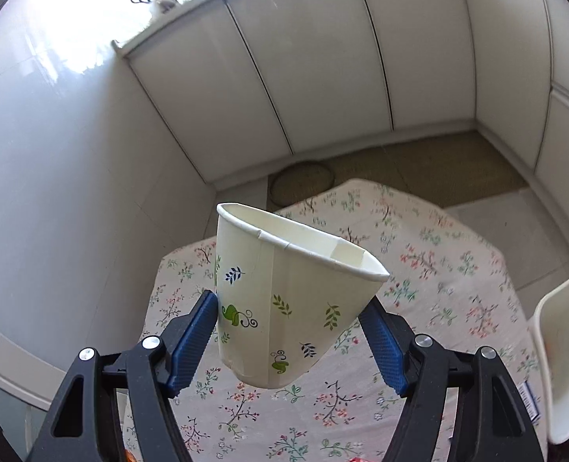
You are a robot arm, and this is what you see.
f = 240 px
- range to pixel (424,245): 296 mm.
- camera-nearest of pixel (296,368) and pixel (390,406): Pixel (296,368).
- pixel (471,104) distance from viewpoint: 648 mm.
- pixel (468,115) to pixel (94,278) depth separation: 268 mm.
